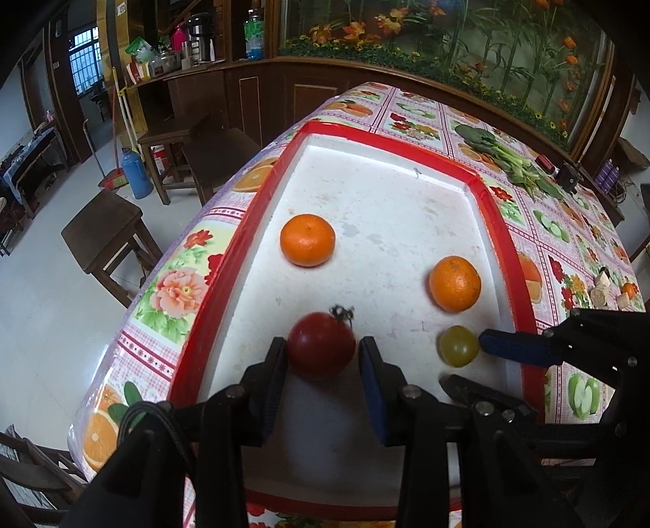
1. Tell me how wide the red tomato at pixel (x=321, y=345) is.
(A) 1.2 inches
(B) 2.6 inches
A
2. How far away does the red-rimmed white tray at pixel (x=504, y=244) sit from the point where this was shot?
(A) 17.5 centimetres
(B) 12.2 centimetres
A
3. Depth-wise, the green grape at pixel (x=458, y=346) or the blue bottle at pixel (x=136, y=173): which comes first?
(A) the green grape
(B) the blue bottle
A
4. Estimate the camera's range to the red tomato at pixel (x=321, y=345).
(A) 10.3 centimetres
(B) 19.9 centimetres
A
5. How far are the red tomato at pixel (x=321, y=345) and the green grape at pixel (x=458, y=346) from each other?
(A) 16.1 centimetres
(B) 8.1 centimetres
B
